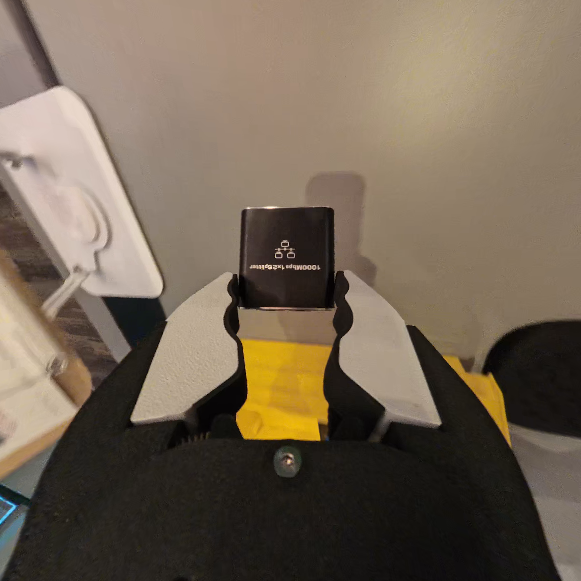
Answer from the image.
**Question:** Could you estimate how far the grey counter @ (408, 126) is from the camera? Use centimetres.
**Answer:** Approx. 17.2 centimetres

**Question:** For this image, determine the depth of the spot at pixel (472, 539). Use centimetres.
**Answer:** Approx. 4.0 centimetres

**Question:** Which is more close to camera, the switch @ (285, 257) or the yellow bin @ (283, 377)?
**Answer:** The switch

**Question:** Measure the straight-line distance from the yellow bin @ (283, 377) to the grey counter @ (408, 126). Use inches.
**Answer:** Approx. 9.4 inches

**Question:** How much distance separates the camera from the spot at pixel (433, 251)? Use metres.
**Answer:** Approx. 0.208 metres

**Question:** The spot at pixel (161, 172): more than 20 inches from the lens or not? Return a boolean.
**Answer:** False

